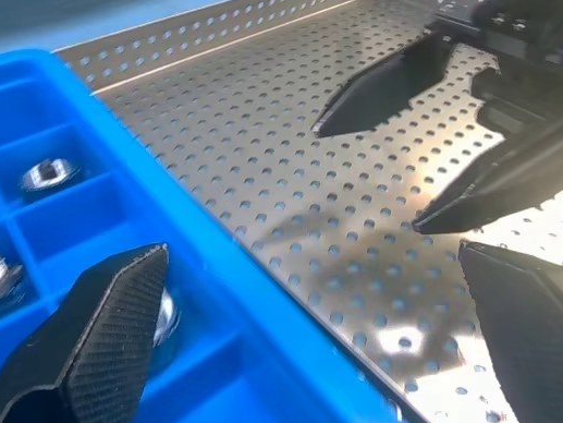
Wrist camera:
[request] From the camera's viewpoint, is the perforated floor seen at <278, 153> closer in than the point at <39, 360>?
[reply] no
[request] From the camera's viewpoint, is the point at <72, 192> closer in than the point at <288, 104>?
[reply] yes
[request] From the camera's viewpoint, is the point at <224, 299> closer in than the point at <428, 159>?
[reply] yes
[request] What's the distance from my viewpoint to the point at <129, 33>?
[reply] 349 millimetres
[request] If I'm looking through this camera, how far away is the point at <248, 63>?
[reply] 396 millimetres
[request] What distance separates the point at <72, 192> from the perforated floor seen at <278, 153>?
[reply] 147 millimetres
